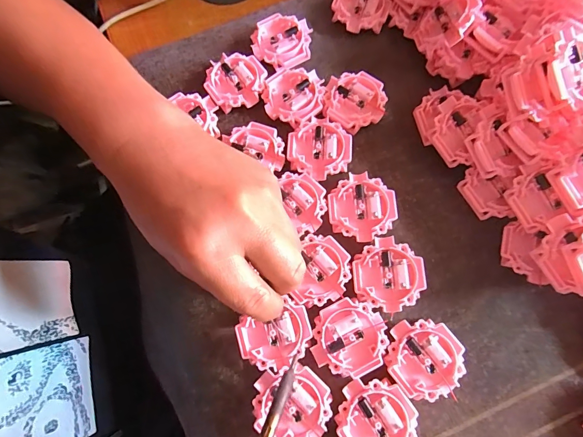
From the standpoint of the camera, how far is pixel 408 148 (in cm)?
29.0

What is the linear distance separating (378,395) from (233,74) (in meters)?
0.28

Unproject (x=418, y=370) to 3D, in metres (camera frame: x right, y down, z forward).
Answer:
(0.091, 0.109, 0.232)

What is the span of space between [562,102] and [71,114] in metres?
0.31

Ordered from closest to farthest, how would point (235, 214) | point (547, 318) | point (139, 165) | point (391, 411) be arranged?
point (235, 214), point (139, 165), point (391, 411), point (547, 318)

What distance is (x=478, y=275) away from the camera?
0.26 m

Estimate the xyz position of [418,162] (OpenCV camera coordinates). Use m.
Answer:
(0.109, -0.047, 0.287)

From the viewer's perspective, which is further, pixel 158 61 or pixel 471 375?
pixel 158 61

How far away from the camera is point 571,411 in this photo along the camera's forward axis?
22.4 cm

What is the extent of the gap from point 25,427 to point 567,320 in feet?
1.27

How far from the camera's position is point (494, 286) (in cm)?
25.2

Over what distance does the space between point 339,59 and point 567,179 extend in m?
0.21

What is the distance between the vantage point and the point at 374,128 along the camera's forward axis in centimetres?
29.7

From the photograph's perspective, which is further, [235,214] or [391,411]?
[391,411]

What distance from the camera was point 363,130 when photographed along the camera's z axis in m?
0.30

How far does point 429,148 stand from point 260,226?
0.622 feet

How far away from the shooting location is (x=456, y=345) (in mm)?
231

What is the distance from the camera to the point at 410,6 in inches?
12.11

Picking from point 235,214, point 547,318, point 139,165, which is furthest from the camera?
point 547,318

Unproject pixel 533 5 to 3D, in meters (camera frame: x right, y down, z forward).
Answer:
(0.193, -0.170, 0.269)

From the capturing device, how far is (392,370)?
230 mm

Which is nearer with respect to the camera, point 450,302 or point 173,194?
point 173,194

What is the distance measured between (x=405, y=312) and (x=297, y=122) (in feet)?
0.59
